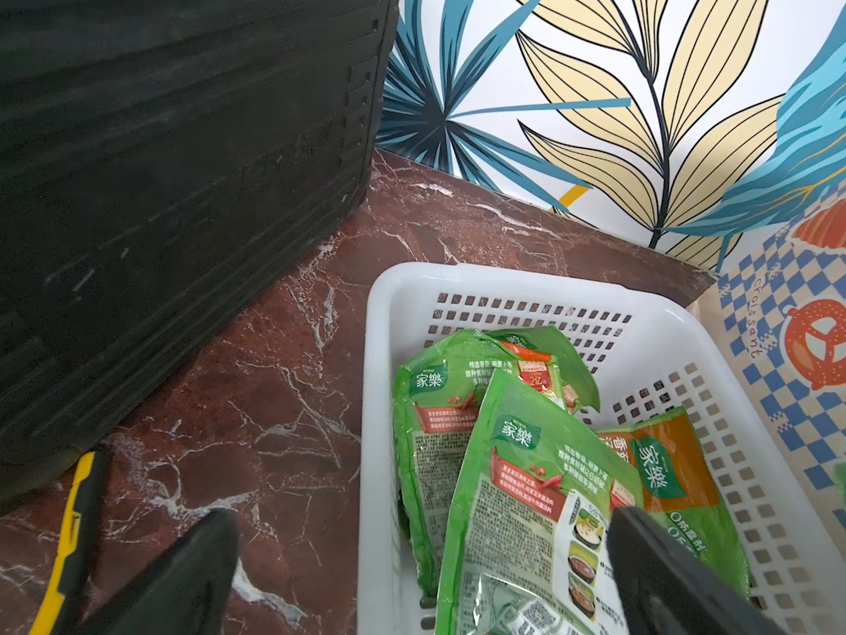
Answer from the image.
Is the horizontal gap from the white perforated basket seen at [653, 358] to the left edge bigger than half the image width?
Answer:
Yes.
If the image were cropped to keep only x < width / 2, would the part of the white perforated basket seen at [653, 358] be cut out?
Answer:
Yes.
